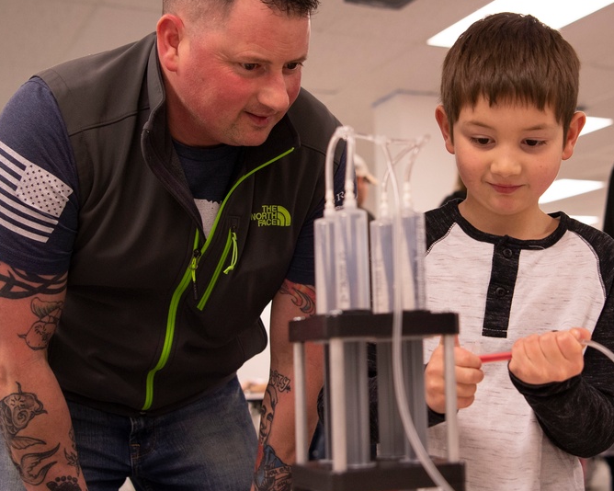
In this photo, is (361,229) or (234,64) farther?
(234,64)

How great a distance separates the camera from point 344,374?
0.71 metres

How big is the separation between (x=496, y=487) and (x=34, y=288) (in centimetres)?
68

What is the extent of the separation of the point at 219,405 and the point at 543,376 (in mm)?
819

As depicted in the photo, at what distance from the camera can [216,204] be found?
1338 mm

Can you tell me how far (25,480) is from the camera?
4.11 ft

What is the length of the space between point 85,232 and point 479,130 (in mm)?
580

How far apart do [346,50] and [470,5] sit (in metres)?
0.86

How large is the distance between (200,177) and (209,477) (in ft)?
1.72

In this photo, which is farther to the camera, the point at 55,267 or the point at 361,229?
the point at 55,267

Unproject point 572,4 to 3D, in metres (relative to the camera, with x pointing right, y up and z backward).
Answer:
(1.34, 1.22, -4.36)

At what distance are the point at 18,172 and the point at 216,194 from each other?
0.31 meters

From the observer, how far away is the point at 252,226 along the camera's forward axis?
4.39 feet

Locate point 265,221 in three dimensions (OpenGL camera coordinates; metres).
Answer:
(-0.06, 0.04, -1.34)

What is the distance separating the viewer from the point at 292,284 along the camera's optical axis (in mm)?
1419

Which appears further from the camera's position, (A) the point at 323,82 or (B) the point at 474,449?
(A) the point at 323,82

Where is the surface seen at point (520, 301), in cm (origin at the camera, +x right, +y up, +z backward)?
(28, -7, -110)

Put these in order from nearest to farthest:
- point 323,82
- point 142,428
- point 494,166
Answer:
1. point 494,166
2. point 142,428
3. point 323,82

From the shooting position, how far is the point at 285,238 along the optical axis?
1.36 meters

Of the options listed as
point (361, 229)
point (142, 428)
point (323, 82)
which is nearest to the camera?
point (361, 229)

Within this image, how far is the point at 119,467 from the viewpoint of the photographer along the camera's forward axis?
1.44 meters

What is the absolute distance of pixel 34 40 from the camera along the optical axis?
4.72m

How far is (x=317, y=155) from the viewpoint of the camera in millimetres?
1378
